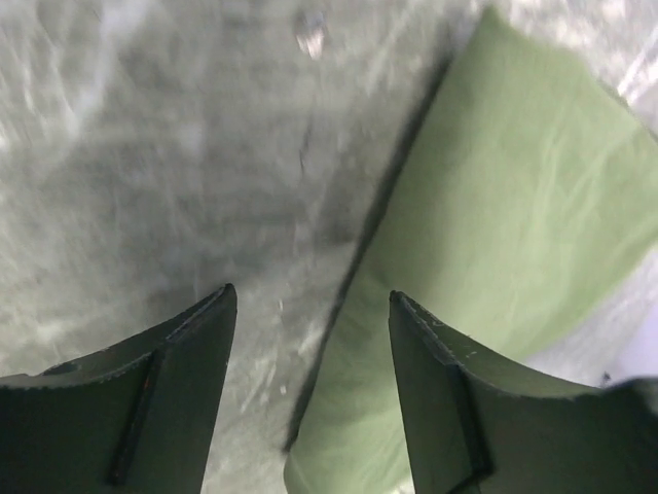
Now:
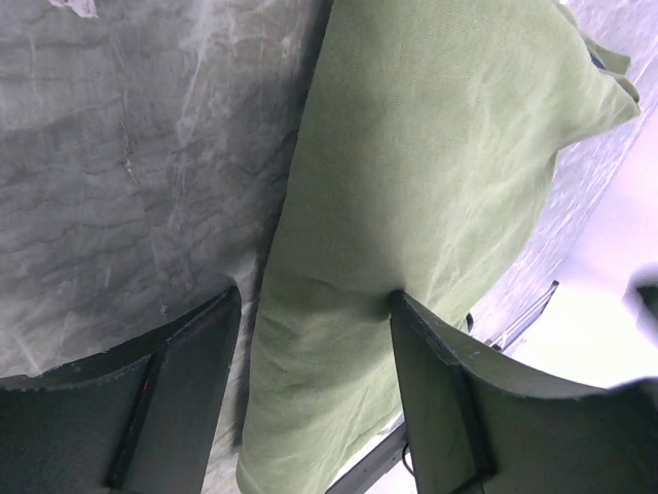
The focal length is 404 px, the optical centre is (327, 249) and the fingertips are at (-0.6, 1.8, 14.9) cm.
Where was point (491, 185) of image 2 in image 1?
[555, 242]
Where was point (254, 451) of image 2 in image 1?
[307, 440]
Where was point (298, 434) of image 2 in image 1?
[350, 429]
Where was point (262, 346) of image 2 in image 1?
[338, 342]
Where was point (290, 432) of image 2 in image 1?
[343, 425]
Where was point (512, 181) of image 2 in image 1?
[574, 246]
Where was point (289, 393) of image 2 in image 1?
[351, 387]
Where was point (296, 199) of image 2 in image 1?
[394, 213]
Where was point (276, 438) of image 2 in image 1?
[329, 429]
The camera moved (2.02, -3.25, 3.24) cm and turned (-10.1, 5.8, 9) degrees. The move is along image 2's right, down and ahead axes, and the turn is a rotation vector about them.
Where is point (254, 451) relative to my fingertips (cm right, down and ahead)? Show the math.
In image 1: (307, 440)
Lens distortion: small
Without the rotation = (307, 440) rotated by (10.1, -5.8, -9) degrees = (291, 364)
Shift in y = 364 - 451 = -87 px
Pixels from centre = 364 - 249 = 115 px
Depth = (focal length × move down - pixels from centre × move ahead) / shift = (404 × (-3.25) - 115 × 3.24) / (-87) = (-1313 - 372.6) / (-87) = -1685.6 / (-87) = 19.4 cm
Right of the camera = (x - centre x) × depth / focal length = (254 - 327) × 19.4 / 404 = -3.5 cm
Down from the camera = (y - centre y) × depth / focal length = (451 - 249) × 19.4 / 404 = 9.7 cm
From the fingertips = (right, down, depth) - fingertips = (-3.5, 9.7, 19.4) - (-0.6, 1.8, 14.9) = (-2.9, 7.9, 4.5) cm
Between the fingers? no
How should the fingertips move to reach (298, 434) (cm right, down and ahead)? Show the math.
In image 1: (350, 429)
Lens distortion: small
Without the rotation = (350, 429) rotated by (10.1, -5.8, -9) degrees = (330, 347)
Shift in y = 347 - 434 = -87 px
Pixels from centre = 347 - 249 = 98 px
Depth = (focal length × move down - pixels from centre × move ahead) / shift = (404 × (-3.25) - 98 × 3.24) / (-87) = (-1313 - 317.52) / (-87) = -1630.52 / (-87) = 18.7 cm
Right of the camera = (x - centre x) × depth / focal length = (298 - 327) × 18.7 / 404 = -1.3 cm
Down from the camera = (y - centre y) × depth / focal length = (434 - 249) × 18.7 / 404 = 8.6 cm
From the fingertips = (right, down, depth) - fingertips = (-1.3, 8.6, 18.7) - (-0.6, 1.8, 14.9) = (-0.7, 6.8, 3.8) cm
Between the fingers? no
